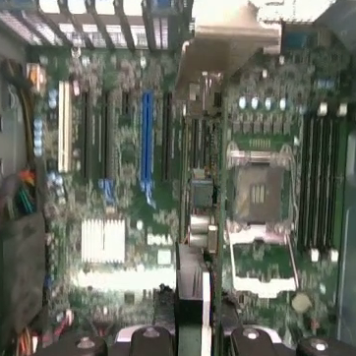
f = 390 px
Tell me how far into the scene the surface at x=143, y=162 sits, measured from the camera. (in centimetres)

About 38.8 centimetres.

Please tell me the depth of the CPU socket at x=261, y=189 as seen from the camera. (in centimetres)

About 40.0 centimetres.

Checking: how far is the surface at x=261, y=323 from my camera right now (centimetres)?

About 41.0 centimetres.

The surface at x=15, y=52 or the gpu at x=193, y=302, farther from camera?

The surface at x=15, y=52.

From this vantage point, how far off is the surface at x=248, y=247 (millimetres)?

About 403 millimetres.

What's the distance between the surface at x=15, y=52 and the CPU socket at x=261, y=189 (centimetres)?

About 27.3 centimetres.

